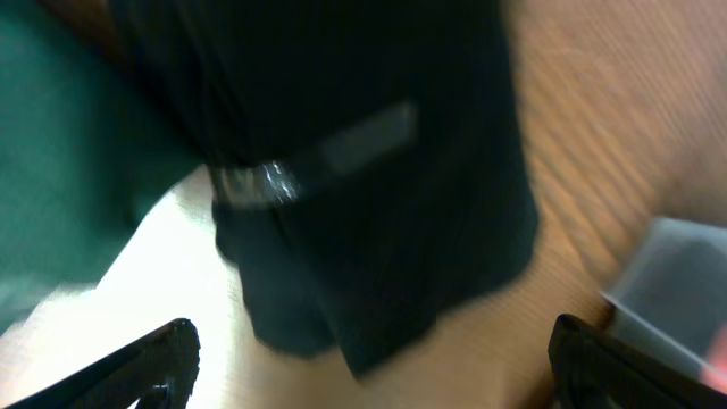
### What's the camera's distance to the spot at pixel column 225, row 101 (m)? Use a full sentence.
In camera coordinates, the spot at pixel column 225, row 101 has a depth of 0.104 metres.

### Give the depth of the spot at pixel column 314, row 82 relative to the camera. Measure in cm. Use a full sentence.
The depth of the spot at pixel column 314, row 82 is 10.7 centimetres.

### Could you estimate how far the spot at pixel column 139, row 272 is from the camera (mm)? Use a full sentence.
The spot at pixel column 139, row 272 is at a depth of 150 millimetres.

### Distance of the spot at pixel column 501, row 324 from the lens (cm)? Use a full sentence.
Measured from the camera, the spot at pixel column 501, row 324 is 23.0 centimetres away.

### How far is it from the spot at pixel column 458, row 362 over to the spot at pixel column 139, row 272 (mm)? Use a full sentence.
The actual distance between the spot at pixel column 458, row 362 and the spot at pixel column 139, row 272 is close to 183 millimetres.

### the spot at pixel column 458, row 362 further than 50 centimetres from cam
No.

